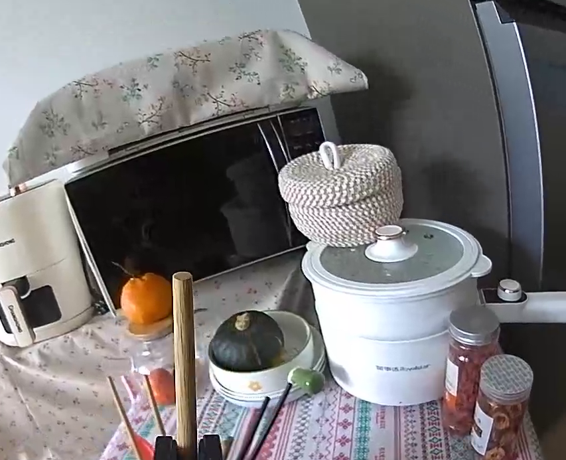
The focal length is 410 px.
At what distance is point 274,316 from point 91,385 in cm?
40.2

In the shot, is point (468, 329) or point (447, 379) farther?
point (447, 379)

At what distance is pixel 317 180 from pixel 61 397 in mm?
640

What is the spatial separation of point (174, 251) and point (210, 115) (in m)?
0.236

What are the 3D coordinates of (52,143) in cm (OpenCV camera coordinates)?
(-32.2, -14.6, 52.7)

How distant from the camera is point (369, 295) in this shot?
424 mm

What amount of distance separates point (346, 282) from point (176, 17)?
2.549 feet

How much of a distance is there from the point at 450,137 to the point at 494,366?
42.5 centimetres

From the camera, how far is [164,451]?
0.322 ft

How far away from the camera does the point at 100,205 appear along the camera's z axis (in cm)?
60.6

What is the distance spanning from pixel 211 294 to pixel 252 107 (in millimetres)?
343

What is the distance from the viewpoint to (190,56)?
1.951 ft

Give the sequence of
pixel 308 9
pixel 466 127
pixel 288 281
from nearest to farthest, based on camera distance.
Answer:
1. pixel 466 127
2. pixel 288 281
3. pixel 308 9

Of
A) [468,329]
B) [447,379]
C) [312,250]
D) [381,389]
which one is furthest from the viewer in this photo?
[312,250]

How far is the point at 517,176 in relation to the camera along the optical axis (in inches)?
21.20

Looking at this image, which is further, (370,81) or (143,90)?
(370,81)

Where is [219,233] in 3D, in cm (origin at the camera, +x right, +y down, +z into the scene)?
(-10.7, 0.5, 69.6)

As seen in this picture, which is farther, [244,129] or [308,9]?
[308,9]

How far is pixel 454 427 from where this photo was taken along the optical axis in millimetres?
418

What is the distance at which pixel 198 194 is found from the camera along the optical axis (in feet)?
2.178

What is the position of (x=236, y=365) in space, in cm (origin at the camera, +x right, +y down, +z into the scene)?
(-5.9, 17.7, 51.4)

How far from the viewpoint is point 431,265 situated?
0.462 m

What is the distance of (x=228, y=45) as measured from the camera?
0.615 m
